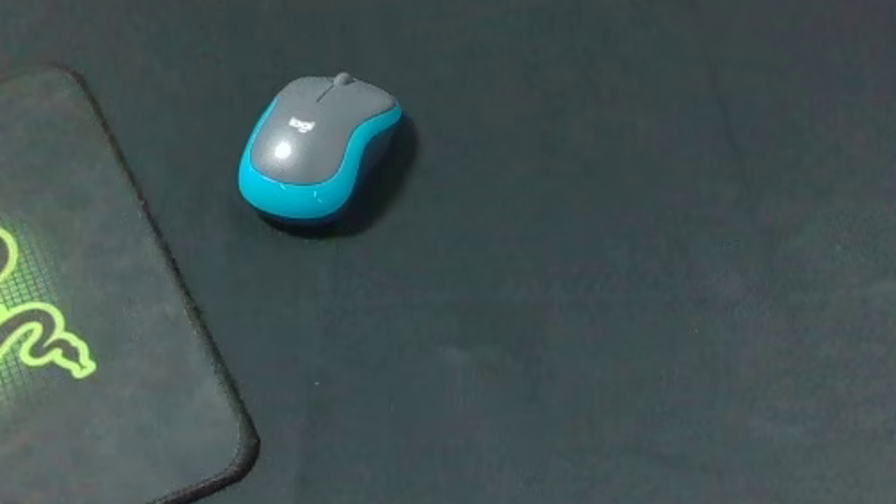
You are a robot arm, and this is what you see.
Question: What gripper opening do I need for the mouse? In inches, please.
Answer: ~2.2 in

